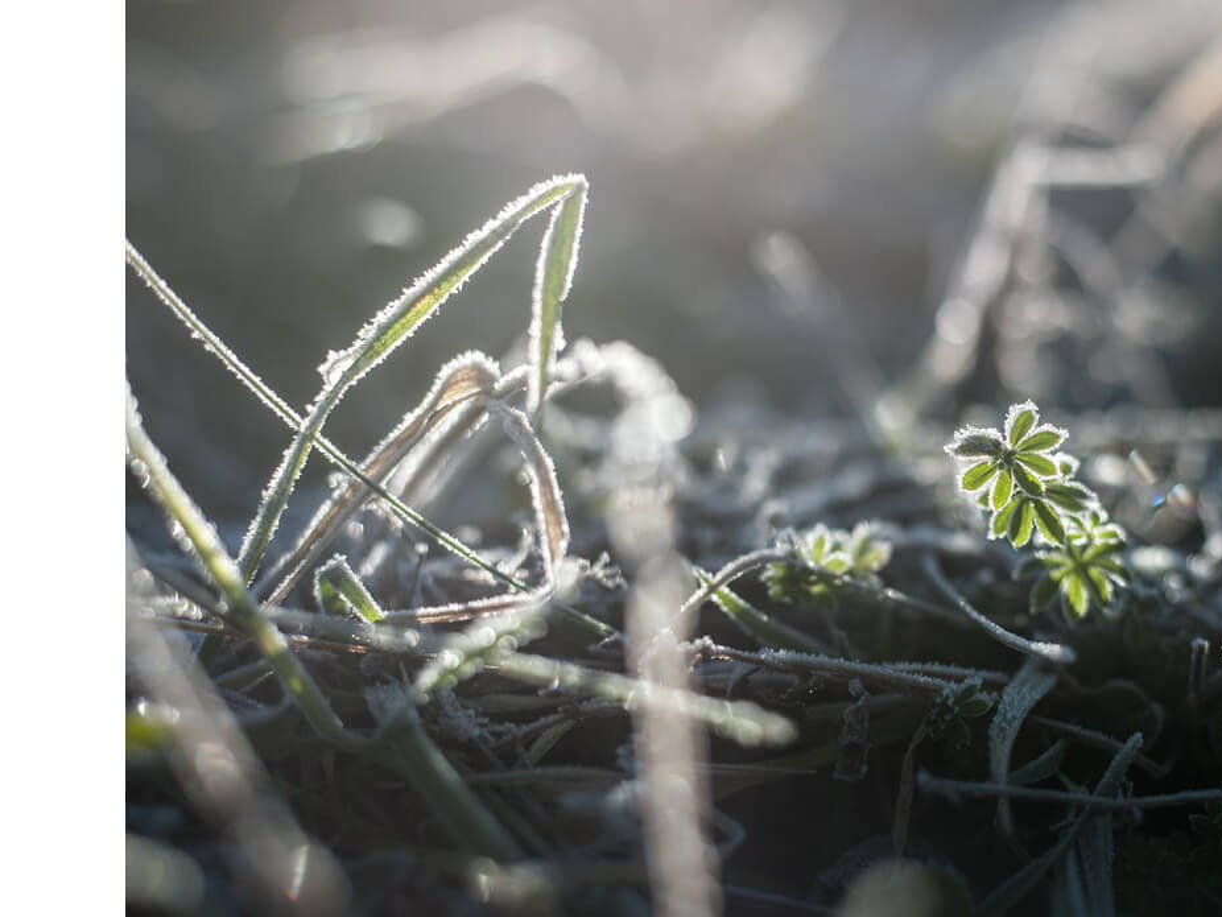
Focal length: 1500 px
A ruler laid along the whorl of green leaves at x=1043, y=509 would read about 2.3 cm.
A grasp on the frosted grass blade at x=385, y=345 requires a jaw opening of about 0.4 cm.
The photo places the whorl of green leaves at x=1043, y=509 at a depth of 15.1 cm.
